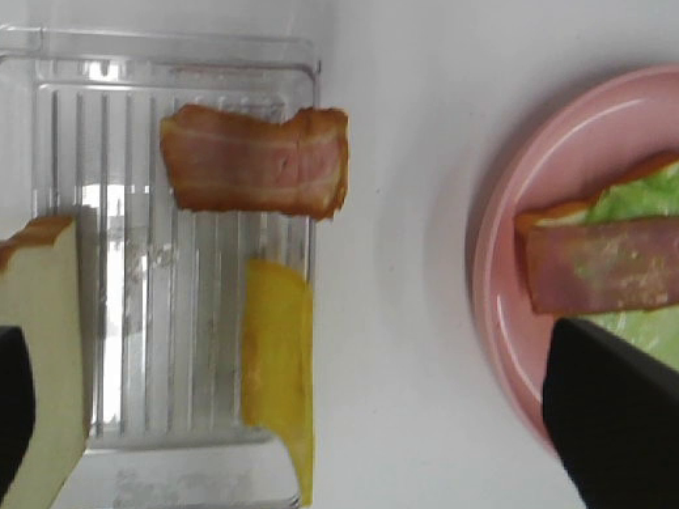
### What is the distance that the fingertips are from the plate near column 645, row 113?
around 29.2 cm

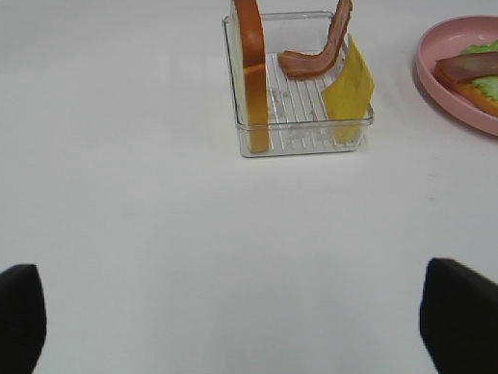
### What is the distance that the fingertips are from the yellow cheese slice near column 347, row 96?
around 41.4 cm

